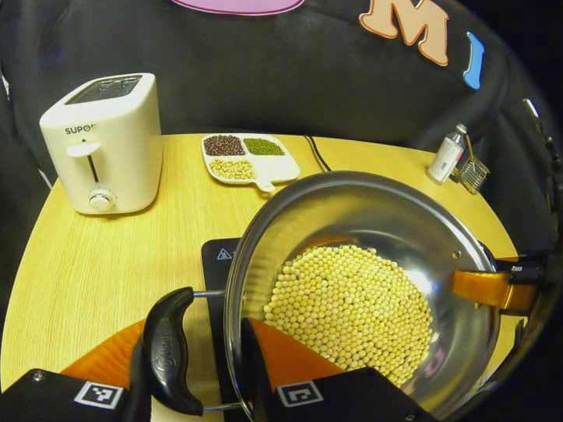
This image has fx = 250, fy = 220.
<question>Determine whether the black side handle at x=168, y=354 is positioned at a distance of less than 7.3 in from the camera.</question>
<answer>Yes</answer>
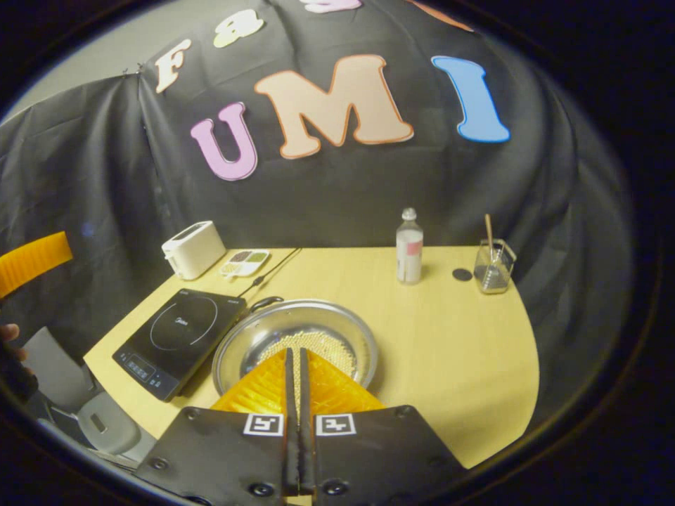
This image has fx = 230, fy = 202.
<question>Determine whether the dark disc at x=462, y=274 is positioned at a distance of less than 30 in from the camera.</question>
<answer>Yes</answer>
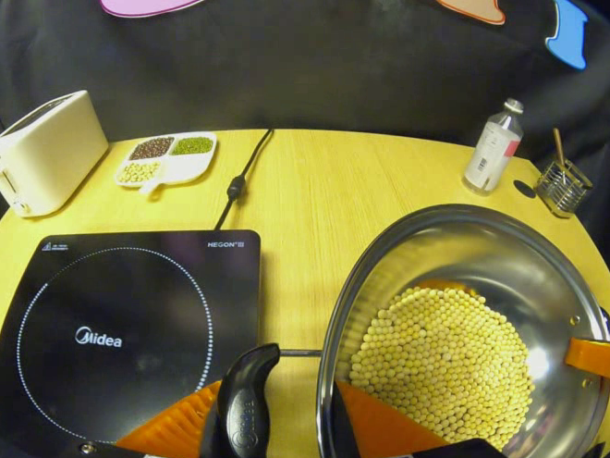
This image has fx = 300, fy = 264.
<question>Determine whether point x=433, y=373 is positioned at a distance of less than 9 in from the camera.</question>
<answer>Yes</answer>
